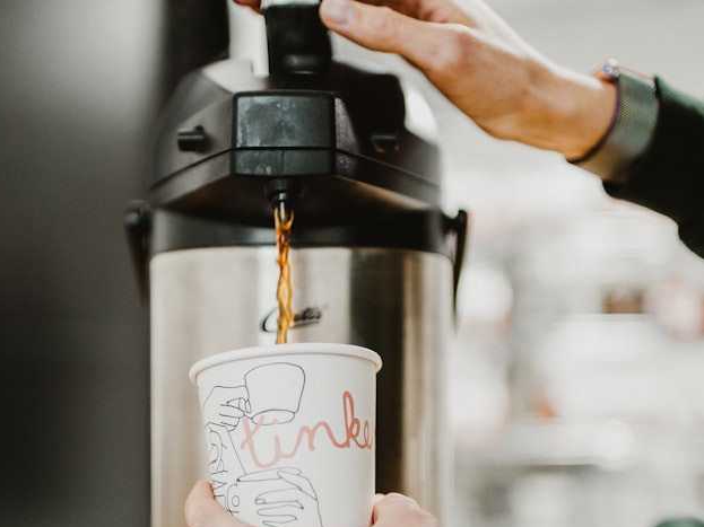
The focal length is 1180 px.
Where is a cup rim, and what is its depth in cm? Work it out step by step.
Position in the image: (285, 351)
Opposite edges: (190, 367), (380, 356)
Apparent size = √((380 − 190)² + (367 − 356)²) = 190 px
True size ≈ 8.9 cm
Depth = focal length × true size ÷ apparent size = 1180 × 8.9 ÷ 190 = 55.3 cm
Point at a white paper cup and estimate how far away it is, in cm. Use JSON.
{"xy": [292, 436], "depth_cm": 55.4}
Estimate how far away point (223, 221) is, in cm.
70.9
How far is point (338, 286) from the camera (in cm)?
70.1
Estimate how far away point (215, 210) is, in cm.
70.4
